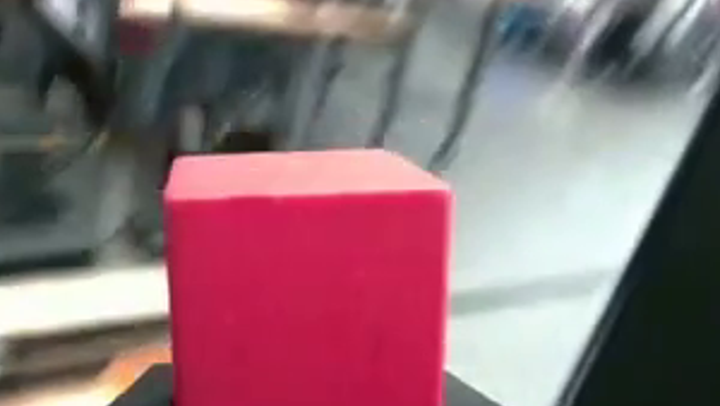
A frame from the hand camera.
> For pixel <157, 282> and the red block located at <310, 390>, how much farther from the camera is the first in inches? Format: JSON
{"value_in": 32.7}
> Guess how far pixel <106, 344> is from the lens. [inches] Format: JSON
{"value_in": 29.9}
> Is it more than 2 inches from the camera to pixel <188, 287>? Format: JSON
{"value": true}
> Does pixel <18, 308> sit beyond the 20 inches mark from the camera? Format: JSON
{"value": true}
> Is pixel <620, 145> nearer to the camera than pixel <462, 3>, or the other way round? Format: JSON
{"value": "pixel <462, 3>"}
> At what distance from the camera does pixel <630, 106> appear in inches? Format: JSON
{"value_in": 222.3}
